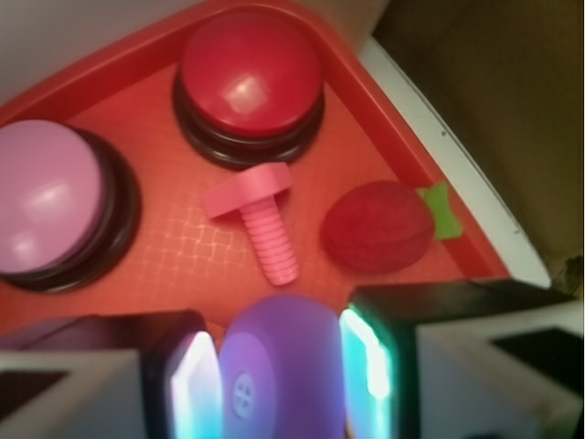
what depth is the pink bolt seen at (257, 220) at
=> about 14.6 centimetres
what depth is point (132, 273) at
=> about 15.5 centimetres
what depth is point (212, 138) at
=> about 15.4 centimetres
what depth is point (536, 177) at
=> about 18.4 centimetres
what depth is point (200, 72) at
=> about 14.3 centimetres
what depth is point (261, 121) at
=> about 14.5 centimetres
